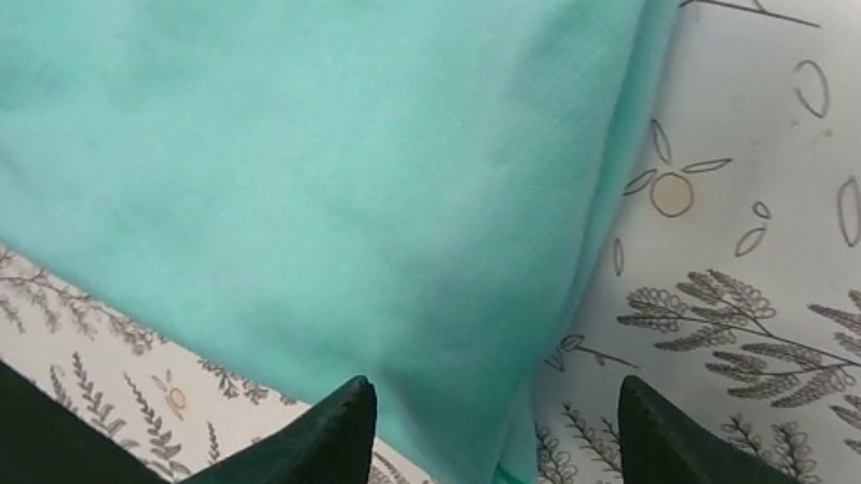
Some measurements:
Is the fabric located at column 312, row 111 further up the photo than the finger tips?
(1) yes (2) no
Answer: 1
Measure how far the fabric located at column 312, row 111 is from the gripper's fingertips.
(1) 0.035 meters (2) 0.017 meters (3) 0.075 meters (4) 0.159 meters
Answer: 3
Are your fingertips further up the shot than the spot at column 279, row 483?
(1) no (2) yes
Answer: 2
